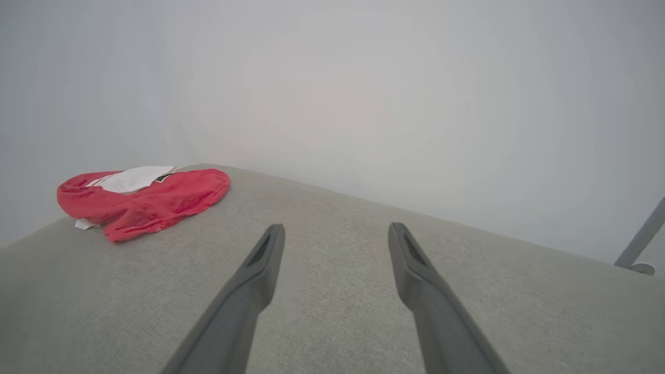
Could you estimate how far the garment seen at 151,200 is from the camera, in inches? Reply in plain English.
Around 16.1 inches.
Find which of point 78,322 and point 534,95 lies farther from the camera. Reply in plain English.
Farther: point 534,95
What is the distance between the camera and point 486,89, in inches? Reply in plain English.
About 18.1 inches.
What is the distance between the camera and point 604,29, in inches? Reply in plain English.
Depth: 14.1 inches.
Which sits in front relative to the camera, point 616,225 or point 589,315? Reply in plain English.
Point 589,315.
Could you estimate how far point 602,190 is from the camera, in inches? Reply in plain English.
17.6 inches.
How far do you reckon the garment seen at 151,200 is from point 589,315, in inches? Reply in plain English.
approx 23.9 inches
